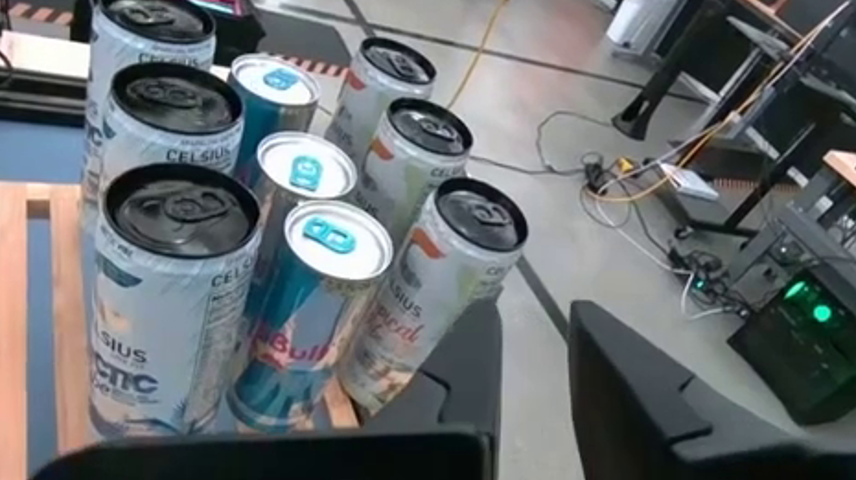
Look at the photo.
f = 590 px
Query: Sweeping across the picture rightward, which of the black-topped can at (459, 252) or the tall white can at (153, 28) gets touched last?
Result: The black-topped can
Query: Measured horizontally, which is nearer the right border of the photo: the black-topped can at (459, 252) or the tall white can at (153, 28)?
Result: The black-topped can
